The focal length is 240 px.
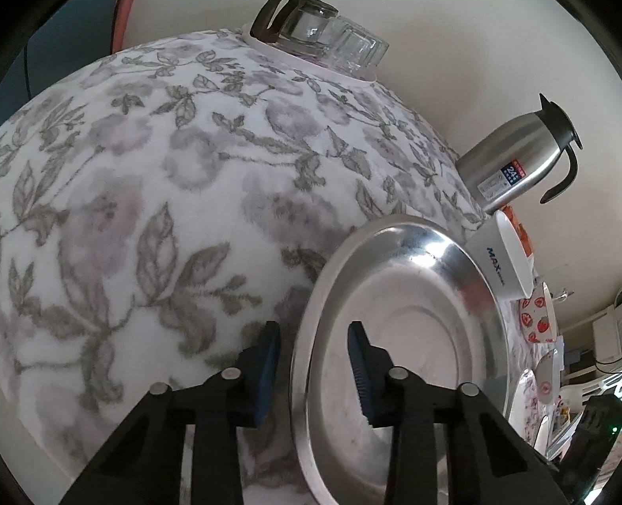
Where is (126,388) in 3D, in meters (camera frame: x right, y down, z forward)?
(-0.088, 0.063, 0.076)

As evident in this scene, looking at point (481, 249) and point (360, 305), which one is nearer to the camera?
point (360, 305)

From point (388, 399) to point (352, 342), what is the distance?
0.038 meters

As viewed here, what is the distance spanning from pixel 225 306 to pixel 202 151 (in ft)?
0.361

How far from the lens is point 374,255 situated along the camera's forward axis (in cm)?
16.3

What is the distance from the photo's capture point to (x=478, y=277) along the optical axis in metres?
0.190

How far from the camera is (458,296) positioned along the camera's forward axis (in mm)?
201

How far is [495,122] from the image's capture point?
362 millimetres

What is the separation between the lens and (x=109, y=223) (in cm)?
10.3

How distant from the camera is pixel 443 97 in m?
0.395

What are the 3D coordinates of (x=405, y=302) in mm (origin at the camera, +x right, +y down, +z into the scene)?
(72, 38, 174)

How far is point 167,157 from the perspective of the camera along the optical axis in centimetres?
13.5

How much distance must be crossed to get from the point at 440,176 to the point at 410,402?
1.124ft

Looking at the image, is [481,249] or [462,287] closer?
[462,287]

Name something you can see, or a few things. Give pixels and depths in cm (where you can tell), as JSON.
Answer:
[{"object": "bench", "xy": [154, 172], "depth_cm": 12.8}, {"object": "thermos", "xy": [518, 161]}]

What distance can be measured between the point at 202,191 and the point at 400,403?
0.492ft

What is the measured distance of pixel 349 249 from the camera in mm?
129

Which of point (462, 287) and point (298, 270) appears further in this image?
point (462, 287)
